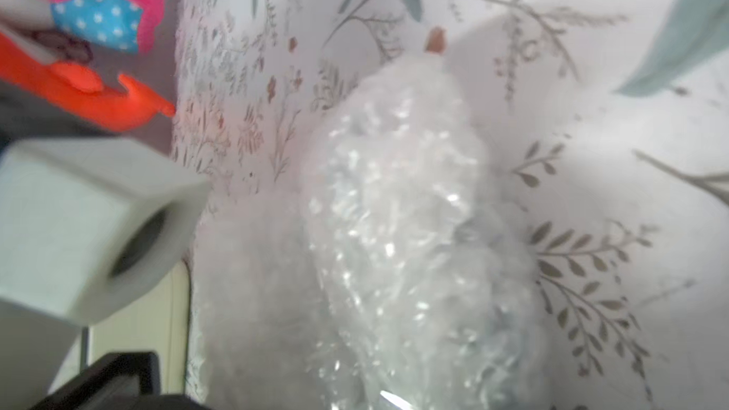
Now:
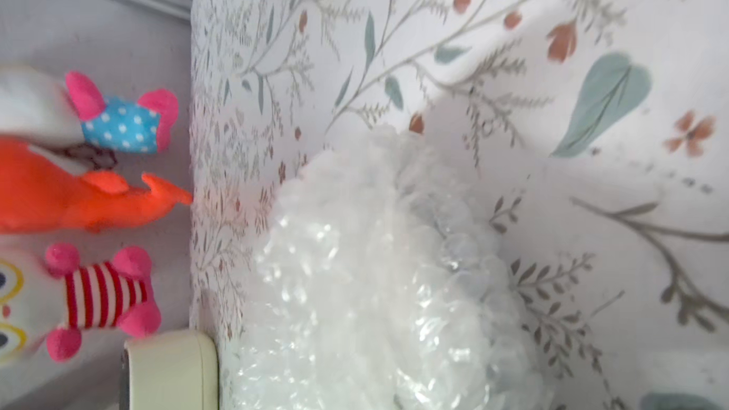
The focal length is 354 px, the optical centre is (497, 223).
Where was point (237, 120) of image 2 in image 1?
[227, 25]
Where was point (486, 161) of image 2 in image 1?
[522, 94]
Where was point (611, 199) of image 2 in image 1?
[695, 158]
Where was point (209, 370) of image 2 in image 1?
[180, 294]
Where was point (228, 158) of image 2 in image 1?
[214, 68]
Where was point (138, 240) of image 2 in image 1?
hidden
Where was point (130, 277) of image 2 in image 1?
hidden
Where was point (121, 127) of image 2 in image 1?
[97, 16]
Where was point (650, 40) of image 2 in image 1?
out of view
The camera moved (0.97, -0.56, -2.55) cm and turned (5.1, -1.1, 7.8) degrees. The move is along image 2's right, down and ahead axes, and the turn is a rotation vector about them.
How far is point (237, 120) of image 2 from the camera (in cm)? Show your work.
In image 1: (227, 25)
Lens distortion: small, but non-square pixels can throw off triangulation
Depth by eye ≈ 37.1 cm
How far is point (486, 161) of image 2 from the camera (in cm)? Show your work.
In image 1: (522, 94)
Lens distortion: small, but non-square pixels can throw off triangulation
Depth by eye ≈ 13.5 cm
